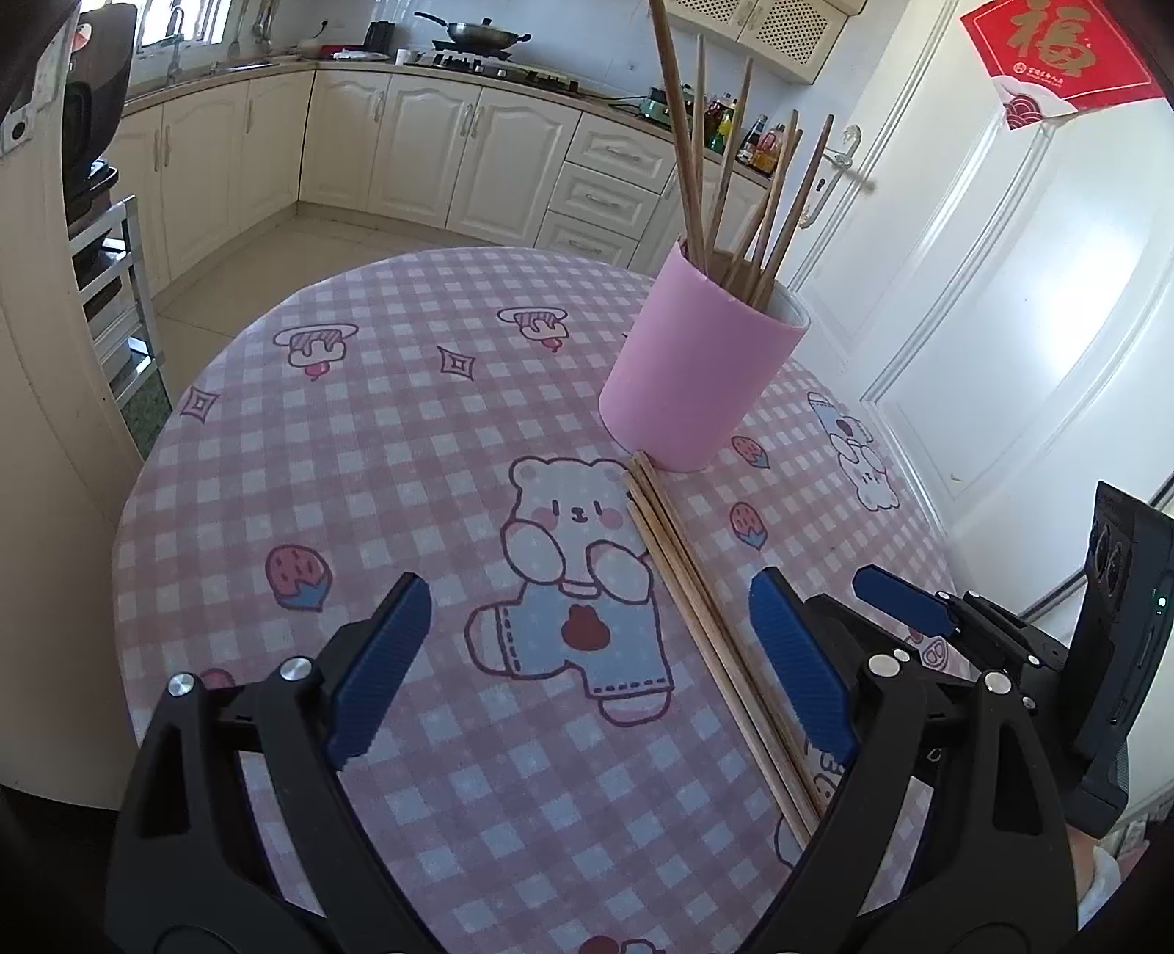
Measured in 3D, the distance from the pink cup at column 698, row 356 to the wooden chopstick at column 784, row 240 is 0.099 m.
The z-distance from the camera to the pink cup at column 698, row 356 is 0.205 m.
From the image, the width of the pink cup at column 698, row 356 is estimated at 0.075 m.
